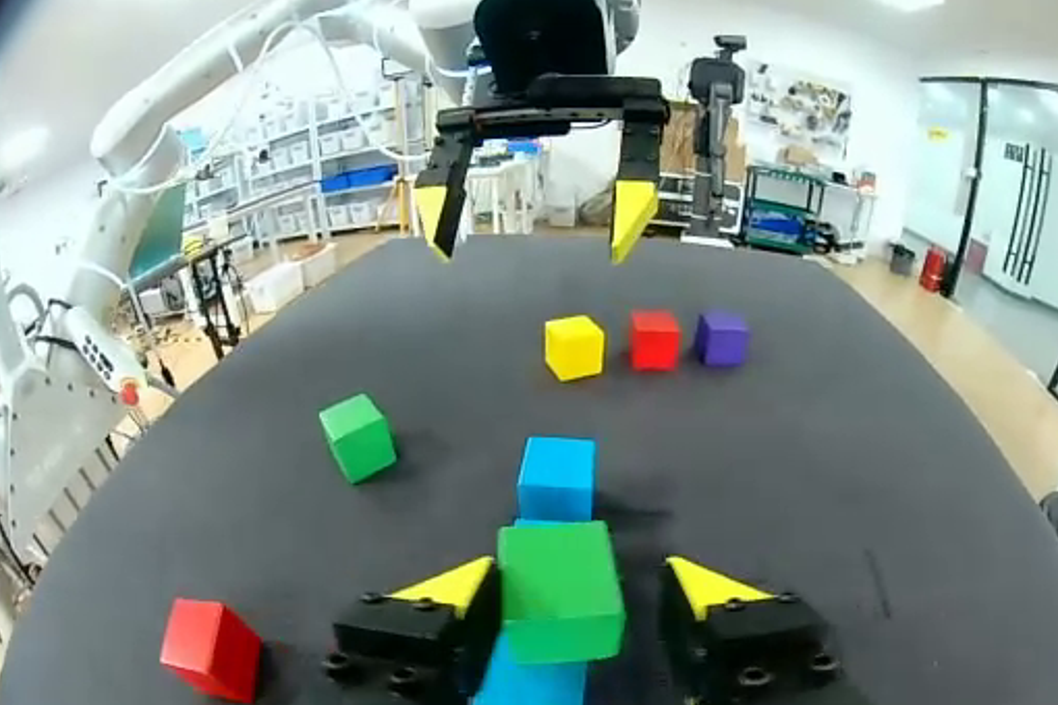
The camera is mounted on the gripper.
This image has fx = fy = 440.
[request] If two balls were rolled at equal speed straight from the camera, one to the green cube at column 557, row 567 and one to the yellow cube at column 575, row 343, which object would be hit later, the yellow cube at column 575, row 343 or the green cube at column 557, row 567?
[reply] The yellow cube
[request] Always grabbing the leftmost remaining item in view, which of the purple cube at column 722, row 332 or the green cube at column 557, row 567 gets picked second?
[reply] The purple cube
[request] If two balls were rolled at equal speed straight from the camera, one to the purple cube at column 722, row 332 and one to the green cube at column 557, row 567, which object would be hit later, the purple cube at column 722, row 332 or the green cube at column 557, row 567?
[reply] The purple cube
[request] In a horizontally flipped copy of this image, which side of the end blue cube at column 557, row 477 would the purple cube at column 722, row 332 be on, right or left?
[reply] Left
